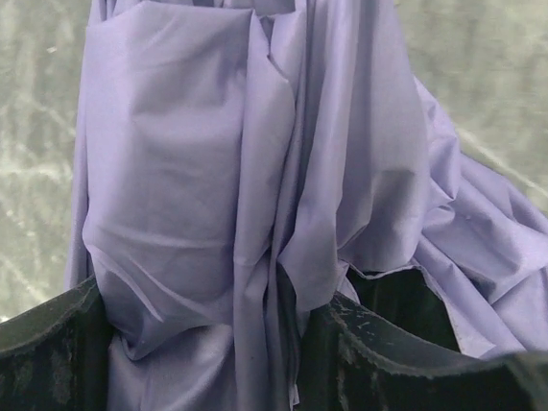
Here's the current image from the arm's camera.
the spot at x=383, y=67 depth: 93 millimeters.
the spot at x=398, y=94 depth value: 96 millimeters.
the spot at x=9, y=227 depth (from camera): 203 millimeters.
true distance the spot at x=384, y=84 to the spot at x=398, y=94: 4 millimeters.
